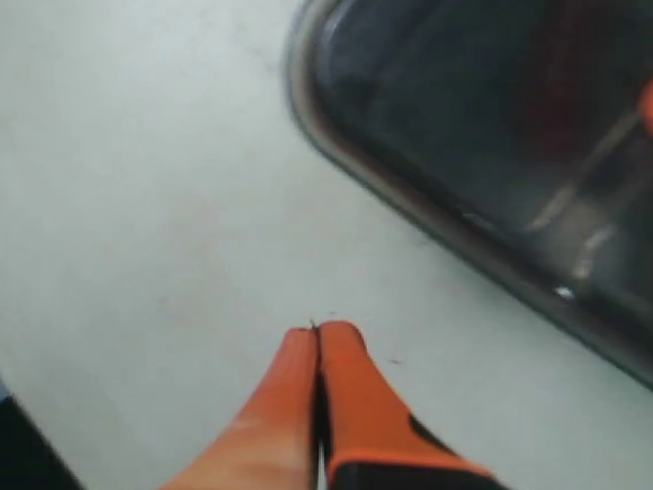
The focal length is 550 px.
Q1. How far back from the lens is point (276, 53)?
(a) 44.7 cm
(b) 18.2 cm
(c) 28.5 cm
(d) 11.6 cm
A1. c

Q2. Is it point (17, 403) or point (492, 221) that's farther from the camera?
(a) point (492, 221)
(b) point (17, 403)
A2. b

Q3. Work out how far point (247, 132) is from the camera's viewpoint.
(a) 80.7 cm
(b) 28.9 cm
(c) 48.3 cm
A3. b

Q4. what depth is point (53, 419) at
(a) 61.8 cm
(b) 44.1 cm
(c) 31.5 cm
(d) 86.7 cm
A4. c

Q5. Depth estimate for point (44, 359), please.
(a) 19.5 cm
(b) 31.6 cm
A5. b

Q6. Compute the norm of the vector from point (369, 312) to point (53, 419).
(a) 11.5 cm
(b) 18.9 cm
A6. b

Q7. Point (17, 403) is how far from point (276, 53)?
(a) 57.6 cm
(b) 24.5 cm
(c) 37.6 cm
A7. b

